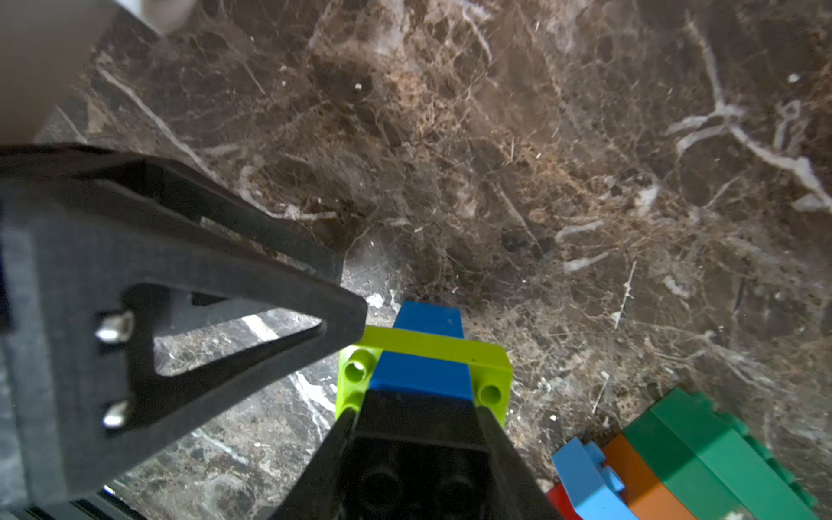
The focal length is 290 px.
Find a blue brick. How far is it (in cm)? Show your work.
Pixel: (593, 486)
Edge pixels: (567, 495), (615, 474)
Size in pixels = √((615 - 567)² + (495 - 474)²) = 52 px
True size ≈ 2.5 cm
Distance from the camera = focal length · true size / size in pixels = 290 · 2.5 / 52 = 13.9 cm
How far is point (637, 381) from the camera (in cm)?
16.1
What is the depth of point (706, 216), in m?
0.146
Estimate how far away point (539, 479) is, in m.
0.175
